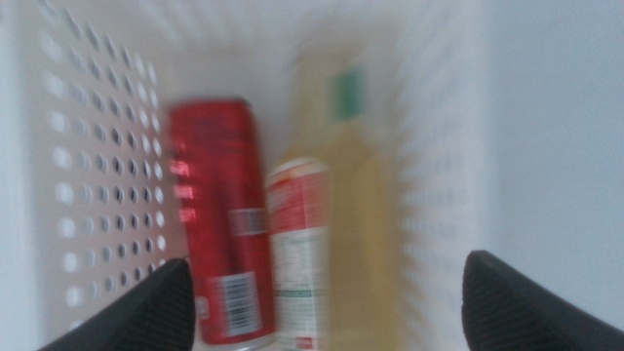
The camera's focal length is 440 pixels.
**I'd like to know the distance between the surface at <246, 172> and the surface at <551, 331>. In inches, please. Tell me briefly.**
The estimated distance from the surface at <551, 331> to the surface at <246, 172> is 7.6 in.

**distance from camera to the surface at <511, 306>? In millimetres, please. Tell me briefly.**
Along the camera's viewing axis, the surface at <511, 306> is 93 mm out.

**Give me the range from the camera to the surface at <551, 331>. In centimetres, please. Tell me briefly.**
In this image, the depth of the surface at <551, 331> is roughly 7.9 cm.

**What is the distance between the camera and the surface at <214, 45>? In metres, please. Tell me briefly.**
The surface at <214, 45> has a depth from the camera of 0.279 m.

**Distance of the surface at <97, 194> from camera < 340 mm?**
Yes.

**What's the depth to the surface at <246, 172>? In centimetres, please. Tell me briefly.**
The surface at <246, 172> is at a depth of 25.2 cm.

